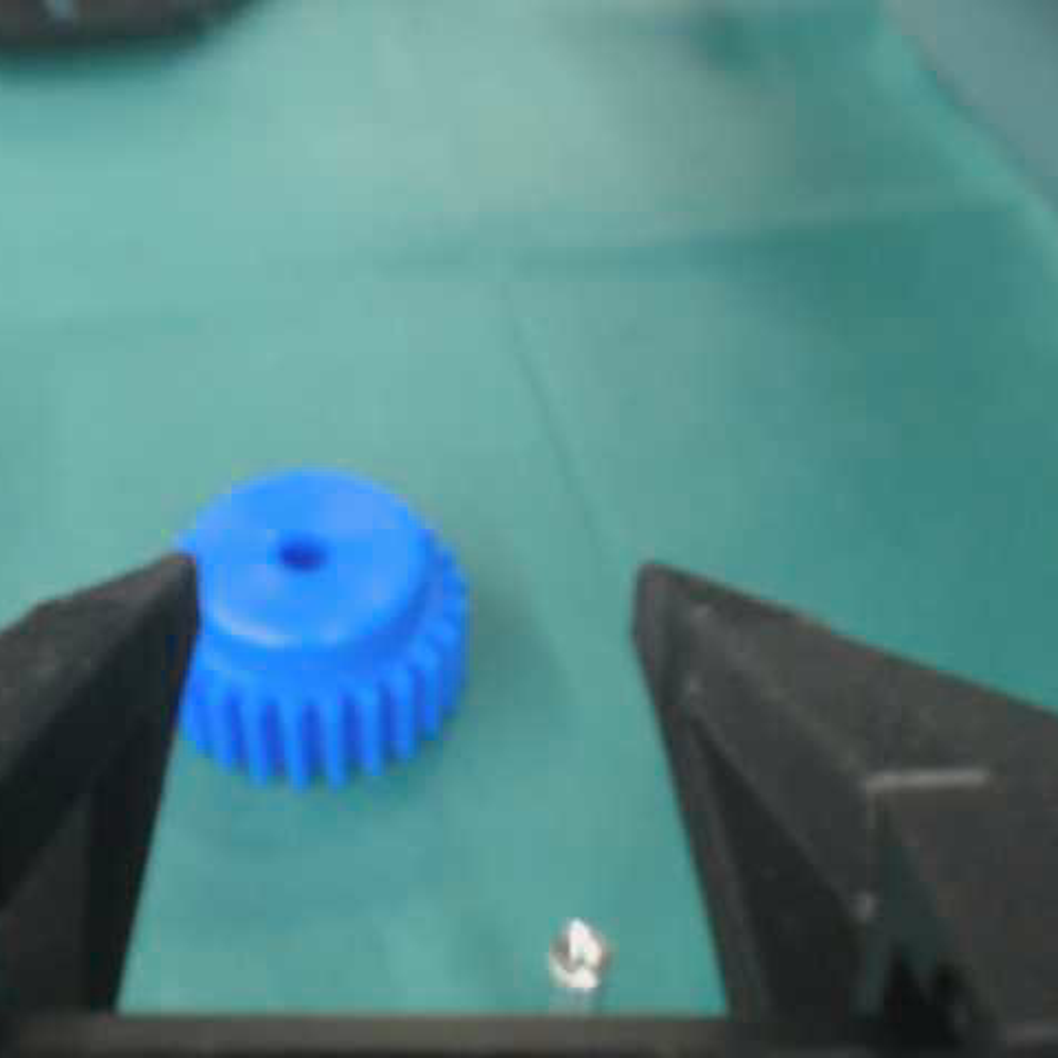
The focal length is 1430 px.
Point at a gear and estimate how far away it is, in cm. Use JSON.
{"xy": [318, 624], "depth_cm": 32.8}
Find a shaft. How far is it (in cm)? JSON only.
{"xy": [576, 953], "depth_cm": 26.9}
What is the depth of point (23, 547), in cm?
40.6
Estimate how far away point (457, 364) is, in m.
0.47
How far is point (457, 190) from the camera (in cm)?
54.3
